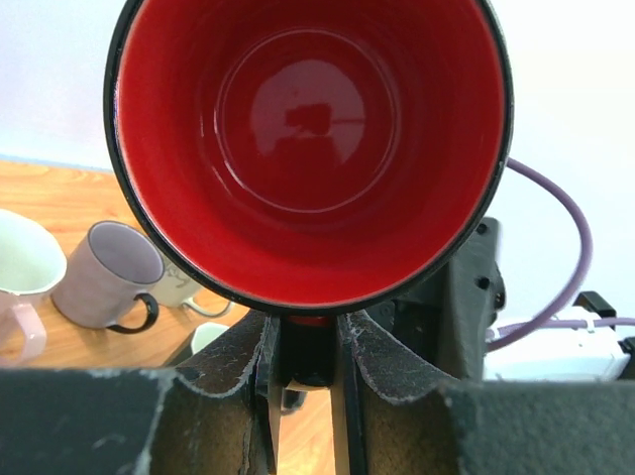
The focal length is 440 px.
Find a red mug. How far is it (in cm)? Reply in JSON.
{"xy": [308, 107], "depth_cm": 14.3}
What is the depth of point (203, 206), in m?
0.13
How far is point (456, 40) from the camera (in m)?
0.10
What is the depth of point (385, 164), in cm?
14.3
